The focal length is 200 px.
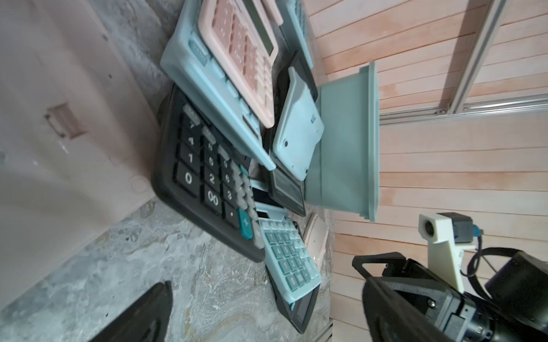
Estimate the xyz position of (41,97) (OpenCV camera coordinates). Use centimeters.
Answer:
(-10.7, -3.2, 9.0)

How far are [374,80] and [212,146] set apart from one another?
32.9 centimetres

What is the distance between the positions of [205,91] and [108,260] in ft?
0.422

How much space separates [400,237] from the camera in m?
0.717

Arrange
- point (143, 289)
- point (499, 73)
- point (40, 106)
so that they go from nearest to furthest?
1. point (40, 106)
2. point (143, 289)
3. point (499, 73)

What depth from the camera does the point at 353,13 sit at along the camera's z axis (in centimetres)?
51.7

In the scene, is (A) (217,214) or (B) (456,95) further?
(B) (456,95)

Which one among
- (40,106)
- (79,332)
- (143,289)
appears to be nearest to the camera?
(40,106)

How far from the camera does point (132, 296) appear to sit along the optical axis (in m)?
0.148

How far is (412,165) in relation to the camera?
2.507 ft

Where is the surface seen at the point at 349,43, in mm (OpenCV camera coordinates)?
(214, -341, 590)

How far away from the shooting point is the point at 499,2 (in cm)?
42.7

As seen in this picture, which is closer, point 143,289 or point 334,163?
point 143,289

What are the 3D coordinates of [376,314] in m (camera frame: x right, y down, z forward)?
(0.043, 0.057, 0.087)

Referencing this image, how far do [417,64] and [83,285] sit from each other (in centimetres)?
82.4

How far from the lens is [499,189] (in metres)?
0.638

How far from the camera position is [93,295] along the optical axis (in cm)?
12.7

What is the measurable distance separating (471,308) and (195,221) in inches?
12.26

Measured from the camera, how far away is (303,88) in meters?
0.294

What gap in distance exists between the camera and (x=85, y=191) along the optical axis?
10.6 cm

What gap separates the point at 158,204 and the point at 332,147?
30.2 centimetres

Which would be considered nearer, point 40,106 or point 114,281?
point 40,106

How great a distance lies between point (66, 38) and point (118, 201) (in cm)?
8.2
